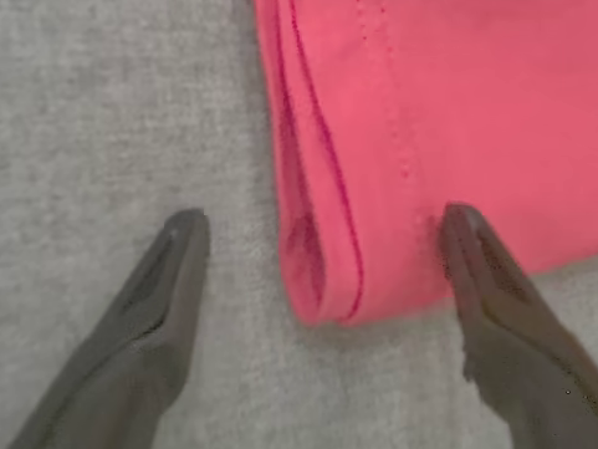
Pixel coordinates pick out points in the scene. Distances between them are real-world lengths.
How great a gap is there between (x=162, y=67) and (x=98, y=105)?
0.012m

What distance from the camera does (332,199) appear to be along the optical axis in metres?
0.102

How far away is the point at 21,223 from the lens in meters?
0.090

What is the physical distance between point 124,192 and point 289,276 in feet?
0.100

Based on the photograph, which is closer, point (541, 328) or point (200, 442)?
point (541, 328)

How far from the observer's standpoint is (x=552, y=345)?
76 mm

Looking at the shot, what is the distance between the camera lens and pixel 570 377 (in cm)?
7.3

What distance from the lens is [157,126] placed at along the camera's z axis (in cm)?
9.7

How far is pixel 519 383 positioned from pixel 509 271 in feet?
0.056

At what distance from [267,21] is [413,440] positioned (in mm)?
85

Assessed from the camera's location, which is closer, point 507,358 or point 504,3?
point 507,358

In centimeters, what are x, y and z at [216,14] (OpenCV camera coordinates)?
(-1.4, -3.5, 9.9)

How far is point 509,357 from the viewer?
0.080 m

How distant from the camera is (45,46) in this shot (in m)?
0.089

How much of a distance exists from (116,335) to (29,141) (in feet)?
0.107

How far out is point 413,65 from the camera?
0.115m

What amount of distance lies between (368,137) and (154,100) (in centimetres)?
3.7

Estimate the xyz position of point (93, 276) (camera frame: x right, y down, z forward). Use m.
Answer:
(-0.031, 0.008, 0.094)

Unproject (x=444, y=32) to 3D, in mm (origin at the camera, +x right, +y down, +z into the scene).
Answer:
(29, -38, 118)

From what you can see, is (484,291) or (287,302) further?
(287,302)

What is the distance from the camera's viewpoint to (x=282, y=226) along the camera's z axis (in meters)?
0.103
